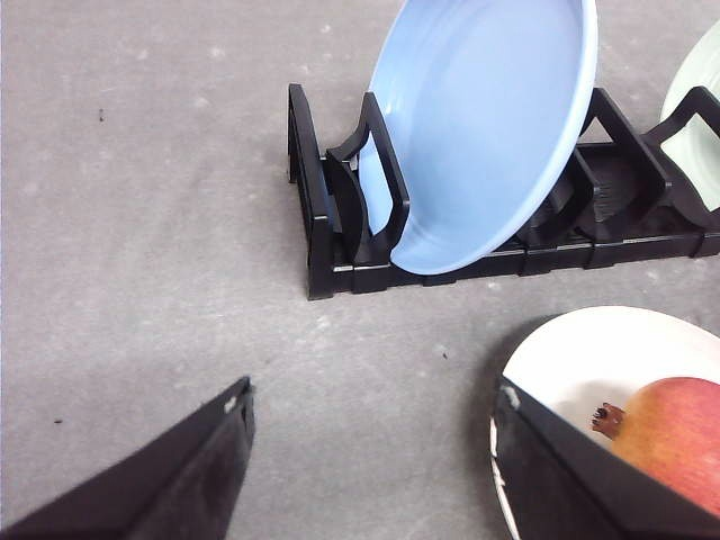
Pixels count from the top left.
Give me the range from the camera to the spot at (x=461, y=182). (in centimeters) 32.1 centimeters from the camera.
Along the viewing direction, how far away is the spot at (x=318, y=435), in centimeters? The spot at (x=318, y=435) sits about 28.6 centimeters away.
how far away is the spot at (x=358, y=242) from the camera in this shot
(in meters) It's 0.336 meters away.
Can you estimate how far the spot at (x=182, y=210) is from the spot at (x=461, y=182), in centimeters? It's about 19.7 centimeters.
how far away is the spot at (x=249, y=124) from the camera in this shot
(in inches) Close to 16.9 inches.
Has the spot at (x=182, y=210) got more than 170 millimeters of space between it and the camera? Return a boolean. True
